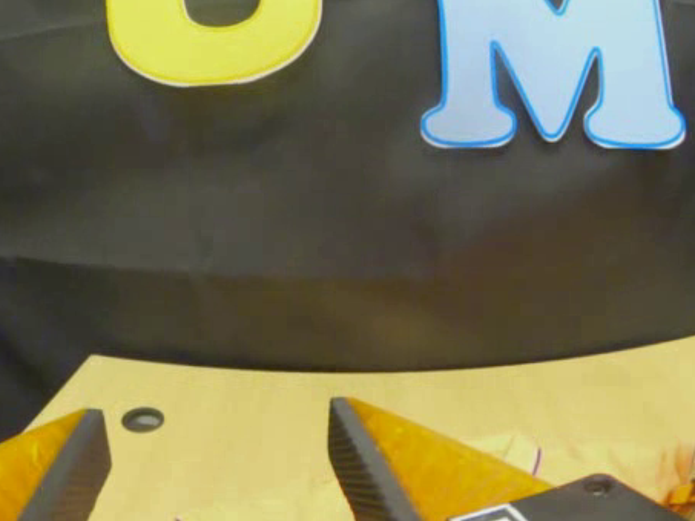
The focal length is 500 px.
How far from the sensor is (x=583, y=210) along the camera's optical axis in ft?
2.207

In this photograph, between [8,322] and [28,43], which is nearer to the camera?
[28,43]

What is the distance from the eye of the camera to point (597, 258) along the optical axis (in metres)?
0.700

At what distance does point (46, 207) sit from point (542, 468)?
2.713 feet

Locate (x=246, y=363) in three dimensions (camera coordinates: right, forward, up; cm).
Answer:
(-15.1, 74.9, -18.8)

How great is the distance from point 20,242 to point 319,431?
572 mm

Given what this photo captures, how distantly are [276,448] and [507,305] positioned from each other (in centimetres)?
39.8

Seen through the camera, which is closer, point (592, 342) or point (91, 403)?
point (91, 403)

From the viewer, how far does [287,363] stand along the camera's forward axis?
29.59 inches

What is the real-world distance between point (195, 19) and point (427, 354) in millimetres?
665

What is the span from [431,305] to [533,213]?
0.682 feet

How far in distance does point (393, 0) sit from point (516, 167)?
30.8cm

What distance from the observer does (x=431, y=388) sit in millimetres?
725

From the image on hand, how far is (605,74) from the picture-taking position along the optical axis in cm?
59.2

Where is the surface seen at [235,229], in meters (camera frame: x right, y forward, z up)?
(-0.155, 0.670, 0.049)

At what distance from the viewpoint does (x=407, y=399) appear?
2.295 ft

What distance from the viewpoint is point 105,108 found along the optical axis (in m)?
0.616

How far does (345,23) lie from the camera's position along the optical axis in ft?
1.951

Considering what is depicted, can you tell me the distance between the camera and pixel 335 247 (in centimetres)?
68.4

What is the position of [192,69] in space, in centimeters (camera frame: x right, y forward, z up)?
(-20.6, 60.5, 30.0)
